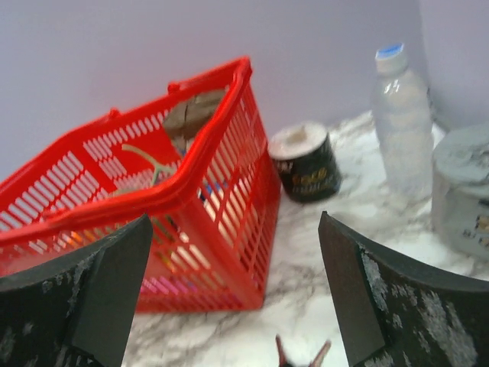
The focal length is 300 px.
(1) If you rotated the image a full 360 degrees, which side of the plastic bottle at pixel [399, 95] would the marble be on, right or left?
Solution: left
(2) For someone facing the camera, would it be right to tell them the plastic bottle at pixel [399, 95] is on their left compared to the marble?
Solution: yes
